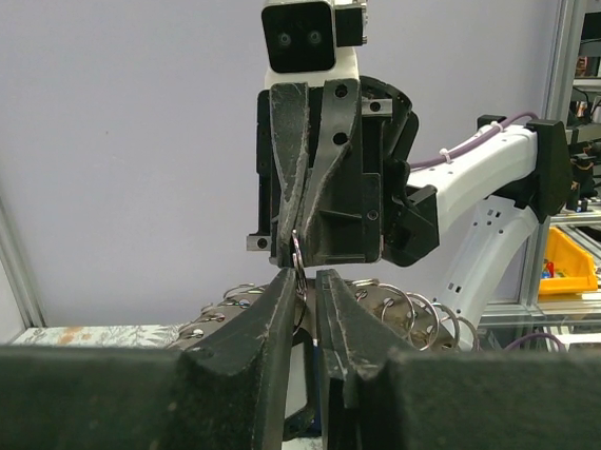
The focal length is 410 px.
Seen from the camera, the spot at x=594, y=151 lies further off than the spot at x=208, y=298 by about 28.5 centimetres.
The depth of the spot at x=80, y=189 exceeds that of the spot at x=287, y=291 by 67.0 centimetres.
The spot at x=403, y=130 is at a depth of 32.5 centimetres.
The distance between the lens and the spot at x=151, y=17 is 67.0 centimetres.
